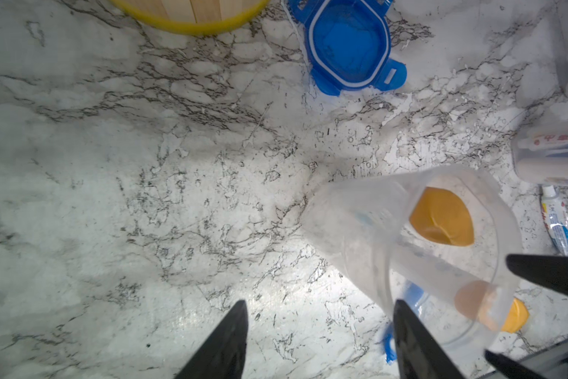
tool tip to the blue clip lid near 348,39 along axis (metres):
0.197
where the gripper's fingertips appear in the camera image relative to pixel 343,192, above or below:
below
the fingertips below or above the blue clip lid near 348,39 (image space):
below
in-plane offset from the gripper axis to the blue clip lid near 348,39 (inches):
right by 1.2, then up by 3.4
